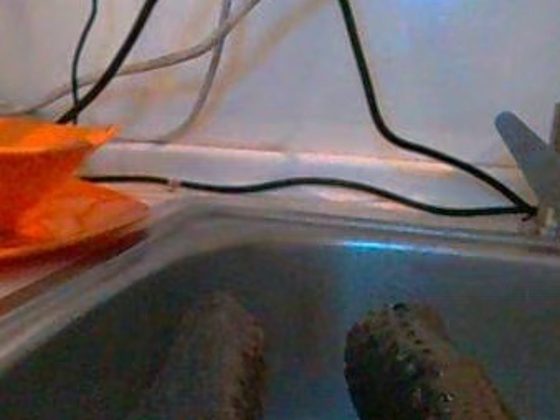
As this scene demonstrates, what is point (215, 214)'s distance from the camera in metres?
0.484

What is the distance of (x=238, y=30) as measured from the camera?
1.744ft

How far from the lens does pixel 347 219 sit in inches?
18.69

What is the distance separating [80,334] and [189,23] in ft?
1.021

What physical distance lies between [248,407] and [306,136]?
482 mm

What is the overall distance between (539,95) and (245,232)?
0.772 feet

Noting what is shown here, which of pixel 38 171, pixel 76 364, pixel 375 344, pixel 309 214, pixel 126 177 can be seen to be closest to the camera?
pixel 375 344

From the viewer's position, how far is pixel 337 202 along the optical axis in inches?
20.79

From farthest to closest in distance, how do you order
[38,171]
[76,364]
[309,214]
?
[309,214] → [38,171] → [76,364]

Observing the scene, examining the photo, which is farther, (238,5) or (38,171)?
(238,5)

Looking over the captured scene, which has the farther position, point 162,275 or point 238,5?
point 238,5

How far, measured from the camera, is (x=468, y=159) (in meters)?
0.517

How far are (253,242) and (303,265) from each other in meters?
0.037

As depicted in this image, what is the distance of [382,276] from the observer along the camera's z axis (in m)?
0.448

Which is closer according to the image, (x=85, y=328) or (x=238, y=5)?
(x=85, y=328)

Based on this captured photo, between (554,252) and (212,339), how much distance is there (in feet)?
1.289

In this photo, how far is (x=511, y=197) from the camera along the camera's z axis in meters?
0.487

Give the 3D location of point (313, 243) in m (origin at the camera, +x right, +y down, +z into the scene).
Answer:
(0.022, 0.023, 0.451)

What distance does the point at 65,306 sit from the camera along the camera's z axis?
305 mm

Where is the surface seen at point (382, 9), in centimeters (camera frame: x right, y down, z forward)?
(7.5, -14.7, 50.7)

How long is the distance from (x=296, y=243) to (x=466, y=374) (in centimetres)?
37.4

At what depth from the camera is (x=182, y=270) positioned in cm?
40.2

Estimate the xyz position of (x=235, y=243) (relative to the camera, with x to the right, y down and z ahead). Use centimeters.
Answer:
(-3.0, 2.3, 43.8)
